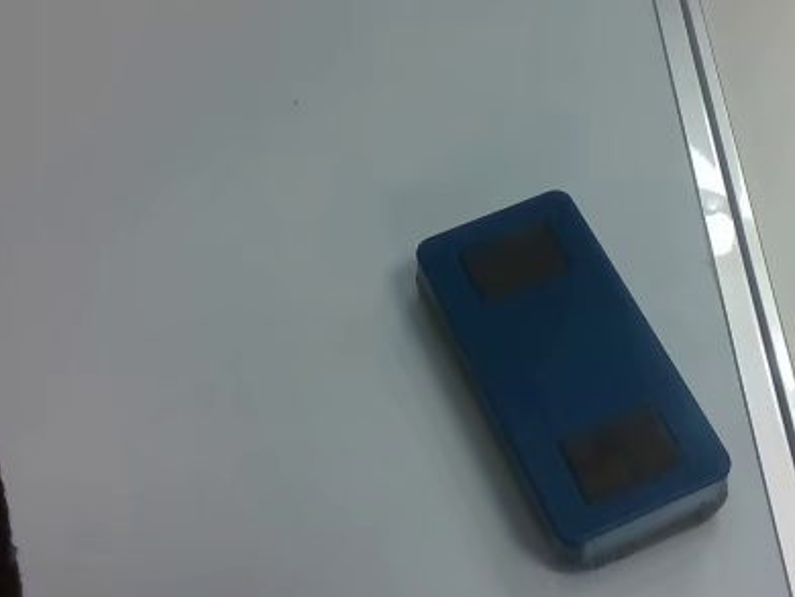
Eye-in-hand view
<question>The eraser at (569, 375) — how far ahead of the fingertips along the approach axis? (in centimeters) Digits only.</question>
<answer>21.8</answer>
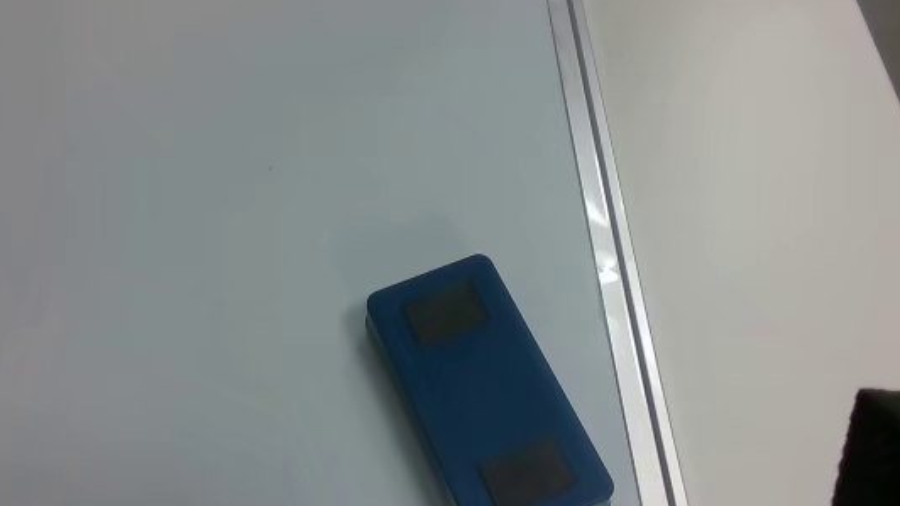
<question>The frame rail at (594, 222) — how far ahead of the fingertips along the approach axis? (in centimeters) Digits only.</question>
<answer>33.0</answer>
